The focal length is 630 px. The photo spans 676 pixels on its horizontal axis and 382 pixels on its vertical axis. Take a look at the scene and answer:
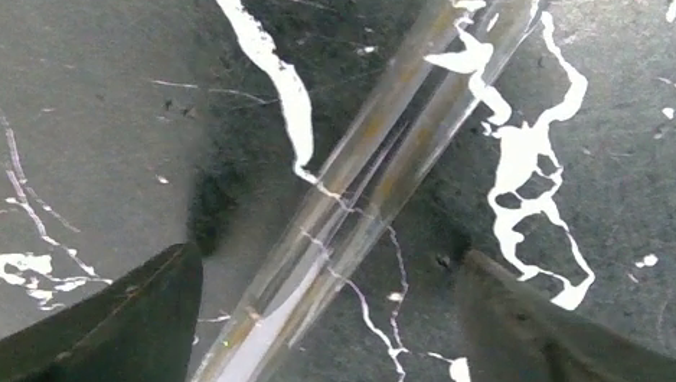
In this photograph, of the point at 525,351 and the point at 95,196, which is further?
the point at 95,196

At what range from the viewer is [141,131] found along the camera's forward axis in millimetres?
135

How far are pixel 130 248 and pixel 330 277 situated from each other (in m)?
0.050

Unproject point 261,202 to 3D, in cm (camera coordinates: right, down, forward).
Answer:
(-1.8, 0.3, 14.4)

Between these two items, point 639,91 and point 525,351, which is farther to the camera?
point 639,91

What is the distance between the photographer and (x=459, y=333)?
16.5 centimetres

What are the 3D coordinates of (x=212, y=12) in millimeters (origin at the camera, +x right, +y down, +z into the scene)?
(-24, -35, 120)

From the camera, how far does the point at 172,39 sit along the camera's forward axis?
0.123 metres

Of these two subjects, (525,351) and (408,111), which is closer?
(525,351)

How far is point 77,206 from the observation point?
0.147m

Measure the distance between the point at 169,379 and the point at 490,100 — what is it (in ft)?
0.276

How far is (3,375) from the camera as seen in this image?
71mm

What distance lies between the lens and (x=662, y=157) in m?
0.133

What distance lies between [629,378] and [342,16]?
0.080 m

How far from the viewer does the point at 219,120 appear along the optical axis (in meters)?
0.133

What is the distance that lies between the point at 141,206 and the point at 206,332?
4.2cm

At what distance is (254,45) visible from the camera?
12.3cm

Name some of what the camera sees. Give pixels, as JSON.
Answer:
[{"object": "clear glass tube", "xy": [412, 118]}]
